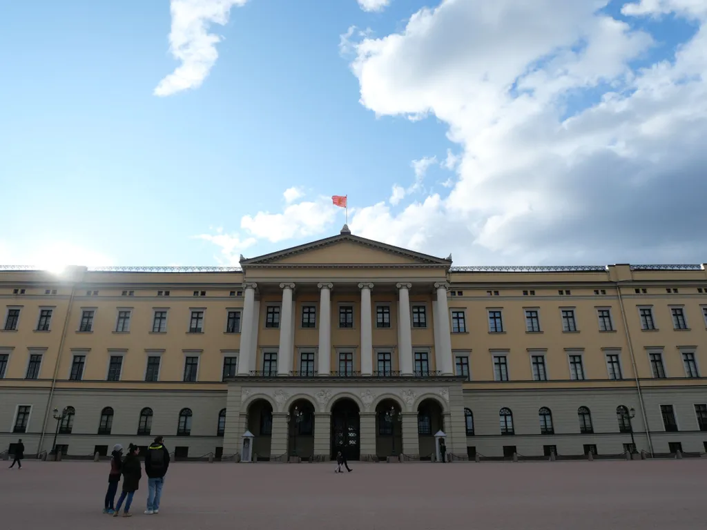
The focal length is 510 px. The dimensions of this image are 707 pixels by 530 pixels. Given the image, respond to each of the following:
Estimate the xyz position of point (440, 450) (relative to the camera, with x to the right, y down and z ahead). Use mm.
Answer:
(5920, 12665, 34531)

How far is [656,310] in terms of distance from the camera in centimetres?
4303

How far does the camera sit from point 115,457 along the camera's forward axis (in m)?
11.7

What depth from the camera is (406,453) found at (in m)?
35.5

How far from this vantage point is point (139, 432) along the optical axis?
132 ft

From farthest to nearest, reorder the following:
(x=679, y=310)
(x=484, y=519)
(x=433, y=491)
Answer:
(x=679, y=310)
(x=433, y=491)
(x=484, y=519)

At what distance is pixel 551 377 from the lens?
41406 mm

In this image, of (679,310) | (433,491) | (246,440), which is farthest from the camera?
(679,310)

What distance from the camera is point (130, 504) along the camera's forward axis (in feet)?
40.2

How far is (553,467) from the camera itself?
27219mm

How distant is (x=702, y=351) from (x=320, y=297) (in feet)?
104

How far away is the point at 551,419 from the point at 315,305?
69.2 ft

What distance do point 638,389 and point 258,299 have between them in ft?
104

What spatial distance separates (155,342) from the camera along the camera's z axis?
140 ft

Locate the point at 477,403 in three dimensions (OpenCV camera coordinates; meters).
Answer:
(10.01, 11.18, 40.81)

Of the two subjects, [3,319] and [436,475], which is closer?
[436,475]

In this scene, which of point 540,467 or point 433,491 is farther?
point 540,467

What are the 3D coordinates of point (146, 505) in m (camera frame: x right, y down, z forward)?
(-5.02, 5.84, 12.27)

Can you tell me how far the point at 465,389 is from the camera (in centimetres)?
4097

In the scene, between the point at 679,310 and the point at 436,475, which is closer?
the point at 436,475

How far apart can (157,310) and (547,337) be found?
33.3m

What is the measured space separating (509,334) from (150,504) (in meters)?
36.0

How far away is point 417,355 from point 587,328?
1485cm
